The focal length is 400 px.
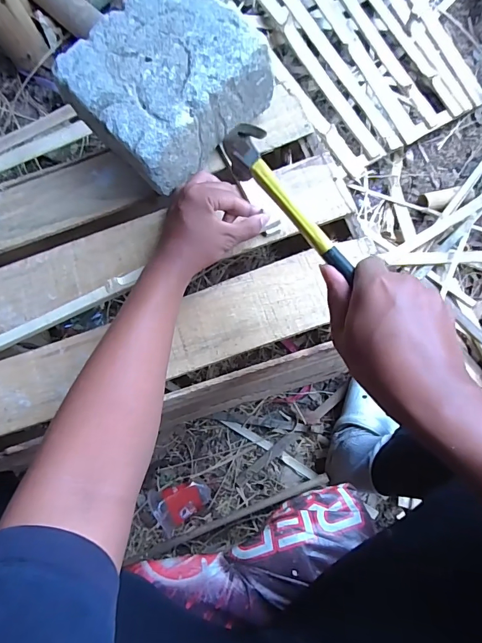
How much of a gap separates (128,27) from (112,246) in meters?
0.251

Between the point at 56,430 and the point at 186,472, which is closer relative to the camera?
the point at 56,430

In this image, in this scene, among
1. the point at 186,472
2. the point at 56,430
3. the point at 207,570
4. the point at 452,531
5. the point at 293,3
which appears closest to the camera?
the point at 56,430

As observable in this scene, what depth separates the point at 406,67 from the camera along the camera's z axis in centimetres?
88.5

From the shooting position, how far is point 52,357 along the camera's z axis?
475 millimetres

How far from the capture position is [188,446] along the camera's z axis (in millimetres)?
765

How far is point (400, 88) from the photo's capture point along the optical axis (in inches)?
33.63

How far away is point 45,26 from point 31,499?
104.8 cm

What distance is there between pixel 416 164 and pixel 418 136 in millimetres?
52

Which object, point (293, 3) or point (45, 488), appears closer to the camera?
point (45, 488)

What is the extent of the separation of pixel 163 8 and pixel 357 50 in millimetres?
554

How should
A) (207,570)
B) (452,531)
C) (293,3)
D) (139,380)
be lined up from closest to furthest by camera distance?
(139,380) → (452,531) → (207,570) → (293,3)

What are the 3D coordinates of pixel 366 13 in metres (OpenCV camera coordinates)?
(0.265, -0.652, 0.890)

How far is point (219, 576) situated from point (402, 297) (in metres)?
0.426

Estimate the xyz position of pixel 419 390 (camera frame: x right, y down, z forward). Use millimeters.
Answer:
(118, 46, 266)

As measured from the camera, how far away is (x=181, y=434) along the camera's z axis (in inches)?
30.15

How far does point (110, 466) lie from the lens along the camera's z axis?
0.302 meters

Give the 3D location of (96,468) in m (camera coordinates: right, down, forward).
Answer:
(-0.113, 0.115, 0.296)

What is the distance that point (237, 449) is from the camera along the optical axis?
776mm

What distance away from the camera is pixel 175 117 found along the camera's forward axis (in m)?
0.436

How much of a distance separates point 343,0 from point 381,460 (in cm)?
93.1

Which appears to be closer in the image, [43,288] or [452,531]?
[452,531]

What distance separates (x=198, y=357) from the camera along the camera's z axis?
1.502ft
